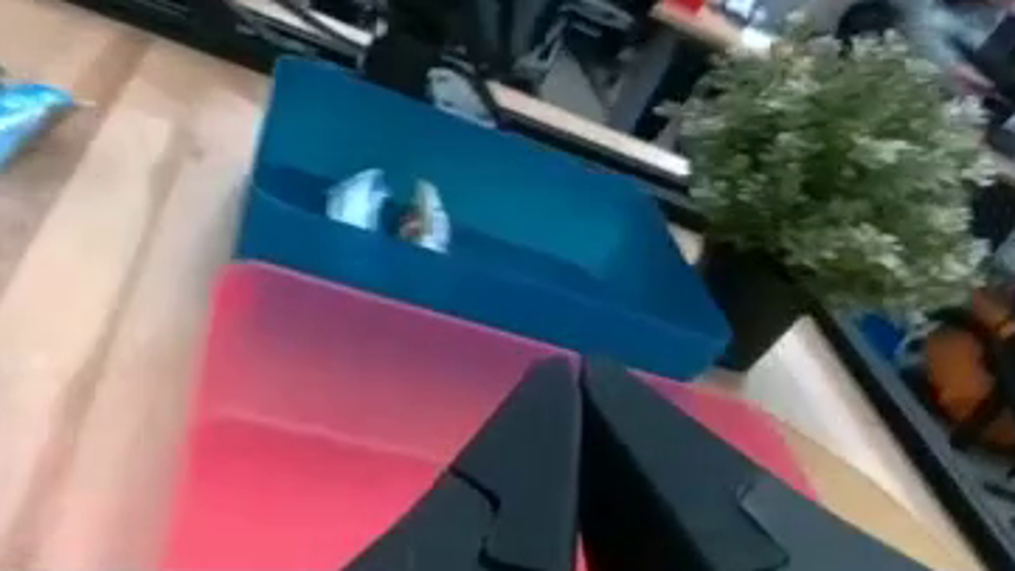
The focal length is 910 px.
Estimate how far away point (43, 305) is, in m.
0.367
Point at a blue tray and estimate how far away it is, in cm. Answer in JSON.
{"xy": [538, 198], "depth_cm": 58.3}
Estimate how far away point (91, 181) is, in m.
0.454
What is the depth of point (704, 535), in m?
0.064
